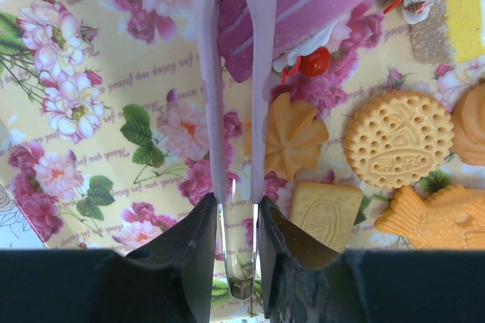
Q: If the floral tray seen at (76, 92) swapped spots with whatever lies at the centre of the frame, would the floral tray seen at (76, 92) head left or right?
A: right
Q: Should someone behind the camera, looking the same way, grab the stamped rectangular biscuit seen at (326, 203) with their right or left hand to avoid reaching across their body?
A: right
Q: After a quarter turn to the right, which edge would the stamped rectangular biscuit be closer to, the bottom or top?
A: bottom
